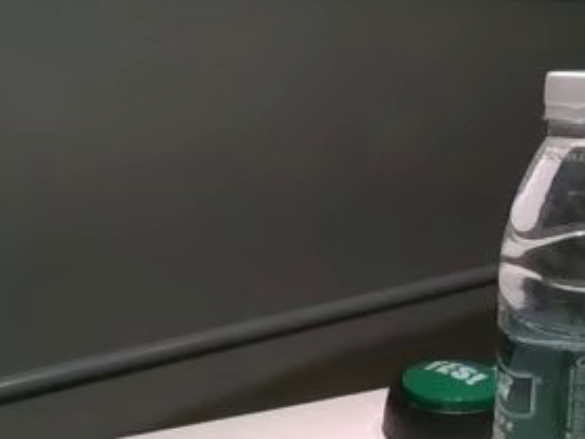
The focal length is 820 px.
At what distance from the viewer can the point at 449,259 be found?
3.628ft

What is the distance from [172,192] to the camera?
0.93 meters

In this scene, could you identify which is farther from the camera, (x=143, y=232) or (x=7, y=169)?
(x=143, y=232)

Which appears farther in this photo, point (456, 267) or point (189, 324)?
point (456, 267)

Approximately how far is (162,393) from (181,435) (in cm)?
50.1

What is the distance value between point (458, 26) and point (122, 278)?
520mm

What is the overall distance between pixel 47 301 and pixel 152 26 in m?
0.31

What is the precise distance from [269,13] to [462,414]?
23.86 inches

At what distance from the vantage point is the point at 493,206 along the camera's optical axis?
1.12 m

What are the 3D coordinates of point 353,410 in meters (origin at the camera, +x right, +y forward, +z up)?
(0.039, 0.513, -0.120)

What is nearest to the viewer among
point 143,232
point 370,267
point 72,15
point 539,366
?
point 539,366

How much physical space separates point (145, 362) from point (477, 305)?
0.55m

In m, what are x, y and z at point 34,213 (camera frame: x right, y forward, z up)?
(-0.265, 0.874, 0.006)

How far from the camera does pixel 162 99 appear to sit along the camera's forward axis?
0.91 meters

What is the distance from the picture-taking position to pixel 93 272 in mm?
910

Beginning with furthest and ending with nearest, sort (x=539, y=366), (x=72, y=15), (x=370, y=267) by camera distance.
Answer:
(x=370, y=267), (x=72, y=15), (x=539, y=366)

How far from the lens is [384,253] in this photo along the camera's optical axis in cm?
105.9

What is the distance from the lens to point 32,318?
2.932 ft

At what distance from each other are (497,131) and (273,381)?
0.45m

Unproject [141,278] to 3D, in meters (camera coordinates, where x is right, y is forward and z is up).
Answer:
(-0.167, 0.934, -0.066)

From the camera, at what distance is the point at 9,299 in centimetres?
88.0

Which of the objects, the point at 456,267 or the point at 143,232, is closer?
the point at 143,232

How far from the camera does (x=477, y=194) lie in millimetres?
1103
